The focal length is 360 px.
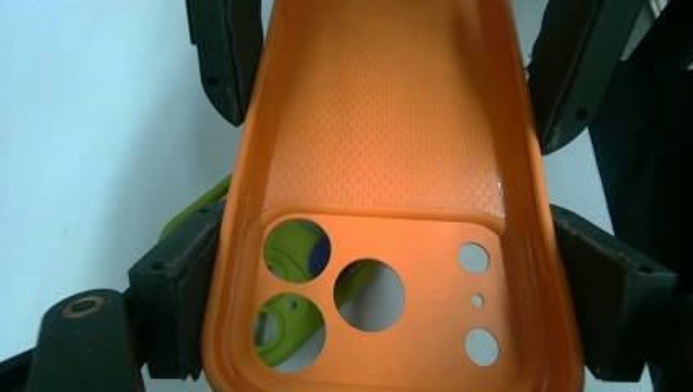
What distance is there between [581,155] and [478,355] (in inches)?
4.72

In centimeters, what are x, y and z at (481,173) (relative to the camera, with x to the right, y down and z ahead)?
(3.3, -0.5, 8.6)

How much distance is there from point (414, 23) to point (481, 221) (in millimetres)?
64

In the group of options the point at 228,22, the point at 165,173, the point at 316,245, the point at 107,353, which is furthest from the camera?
the point at 165,173

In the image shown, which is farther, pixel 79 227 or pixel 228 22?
pixel 79 227

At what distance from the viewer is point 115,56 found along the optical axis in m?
0.197

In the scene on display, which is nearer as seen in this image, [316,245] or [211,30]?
[211,30]

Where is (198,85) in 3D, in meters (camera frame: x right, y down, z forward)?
(-0.080, -0.060, 0.192)

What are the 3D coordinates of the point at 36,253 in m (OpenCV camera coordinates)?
(-0.139, 0.026, 0.158)

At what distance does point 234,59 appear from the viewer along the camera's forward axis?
0.087 metres

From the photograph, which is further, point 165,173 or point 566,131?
point 165,173

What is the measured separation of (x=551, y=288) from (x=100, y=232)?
17.9cm

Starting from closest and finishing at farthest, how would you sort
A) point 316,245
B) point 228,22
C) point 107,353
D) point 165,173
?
point 107,353, point 228,22, point 316,245, point 165,173

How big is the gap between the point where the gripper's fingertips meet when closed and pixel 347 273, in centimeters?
4.4

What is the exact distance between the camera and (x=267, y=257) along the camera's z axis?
0.149 meters

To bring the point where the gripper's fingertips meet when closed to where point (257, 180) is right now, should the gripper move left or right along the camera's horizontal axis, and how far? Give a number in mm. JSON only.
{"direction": "left", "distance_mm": 31}

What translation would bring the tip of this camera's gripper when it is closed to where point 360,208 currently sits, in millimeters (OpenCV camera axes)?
(-6, -5, -30)

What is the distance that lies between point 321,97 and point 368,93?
0.013 m

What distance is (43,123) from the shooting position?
7.10 inches

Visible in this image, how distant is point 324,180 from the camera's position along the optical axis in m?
0.087

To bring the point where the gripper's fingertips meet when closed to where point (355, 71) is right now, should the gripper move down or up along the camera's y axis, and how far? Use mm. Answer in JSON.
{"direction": "up", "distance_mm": 43}

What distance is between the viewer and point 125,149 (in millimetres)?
177

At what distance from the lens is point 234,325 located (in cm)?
7.3

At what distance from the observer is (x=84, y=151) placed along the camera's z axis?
0.176 meters

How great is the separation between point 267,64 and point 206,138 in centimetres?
10.2

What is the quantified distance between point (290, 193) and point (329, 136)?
1.9 cm

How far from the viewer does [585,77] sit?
7.8 cm
